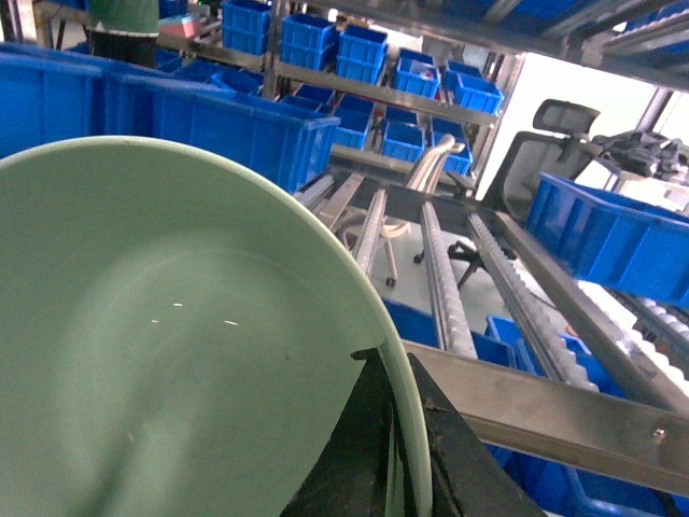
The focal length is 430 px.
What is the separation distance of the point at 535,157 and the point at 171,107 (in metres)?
1.416

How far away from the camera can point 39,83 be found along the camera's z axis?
2.318ft

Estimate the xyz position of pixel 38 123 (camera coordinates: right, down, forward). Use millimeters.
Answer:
(-532, -247, 730)

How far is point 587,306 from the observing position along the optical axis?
723 mm

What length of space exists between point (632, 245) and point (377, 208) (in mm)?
549

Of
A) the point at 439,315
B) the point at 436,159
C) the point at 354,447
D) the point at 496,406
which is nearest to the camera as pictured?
the point at 354,447

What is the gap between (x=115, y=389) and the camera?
118 millimetres

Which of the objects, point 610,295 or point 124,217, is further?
point 610,295

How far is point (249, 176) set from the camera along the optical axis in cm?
7.2

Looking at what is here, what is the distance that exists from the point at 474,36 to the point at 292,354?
1.184 meters

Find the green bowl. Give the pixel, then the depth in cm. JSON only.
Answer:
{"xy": [162, 346], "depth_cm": 11.9}

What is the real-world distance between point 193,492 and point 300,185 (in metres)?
0.947

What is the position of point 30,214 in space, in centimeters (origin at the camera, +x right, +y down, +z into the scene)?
(-7.0, -1.2, 9.3)

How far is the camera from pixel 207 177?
0.271 ft

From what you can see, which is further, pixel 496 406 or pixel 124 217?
pixel 496 406

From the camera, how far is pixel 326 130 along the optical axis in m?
1.075

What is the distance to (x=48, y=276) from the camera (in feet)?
0.349

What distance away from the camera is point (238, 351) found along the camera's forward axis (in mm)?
116
